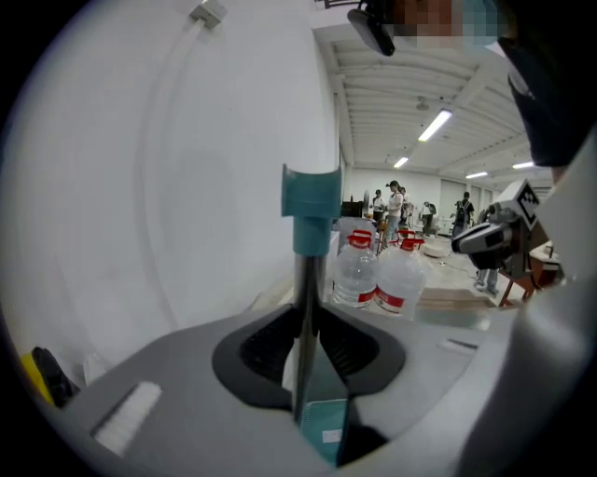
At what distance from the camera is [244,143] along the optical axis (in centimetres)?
36.3

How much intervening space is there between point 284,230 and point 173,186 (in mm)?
484

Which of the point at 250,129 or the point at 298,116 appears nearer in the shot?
the point at 250,129

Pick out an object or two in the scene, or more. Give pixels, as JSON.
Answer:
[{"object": "teal grip", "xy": [312, 201]}]

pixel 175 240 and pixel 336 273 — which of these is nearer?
pixel 175 240

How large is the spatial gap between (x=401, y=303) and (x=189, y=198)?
0.93m

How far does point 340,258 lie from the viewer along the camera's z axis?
2.484 feet

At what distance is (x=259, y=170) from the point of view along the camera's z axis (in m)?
0.45

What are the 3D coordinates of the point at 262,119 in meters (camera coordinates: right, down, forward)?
(-0.130, -0.415, 0.406)

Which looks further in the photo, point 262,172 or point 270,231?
point 270,231

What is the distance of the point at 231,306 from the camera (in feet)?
1.25

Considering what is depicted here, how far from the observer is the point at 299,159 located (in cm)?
72.4

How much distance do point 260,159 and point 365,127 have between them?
3542 millimetres

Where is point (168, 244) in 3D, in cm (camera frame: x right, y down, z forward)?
(-25.4, 1.5, 21.5)

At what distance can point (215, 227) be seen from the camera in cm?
31.8

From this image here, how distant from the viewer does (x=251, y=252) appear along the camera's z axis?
1.492ft

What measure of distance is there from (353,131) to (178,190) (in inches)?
158.04

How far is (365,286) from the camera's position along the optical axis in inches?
26.49
